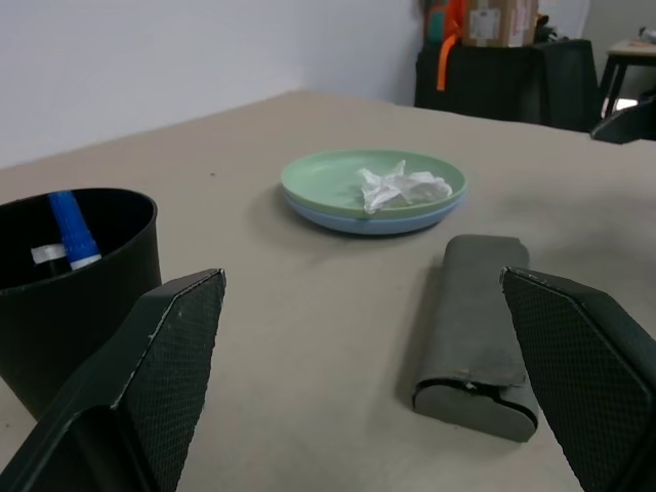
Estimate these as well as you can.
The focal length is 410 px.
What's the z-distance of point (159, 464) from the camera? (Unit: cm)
6.4
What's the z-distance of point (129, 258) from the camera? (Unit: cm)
15.9
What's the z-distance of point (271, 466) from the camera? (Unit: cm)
18.6
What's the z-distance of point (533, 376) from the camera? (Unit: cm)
8.7
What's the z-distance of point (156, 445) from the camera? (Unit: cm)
6.3
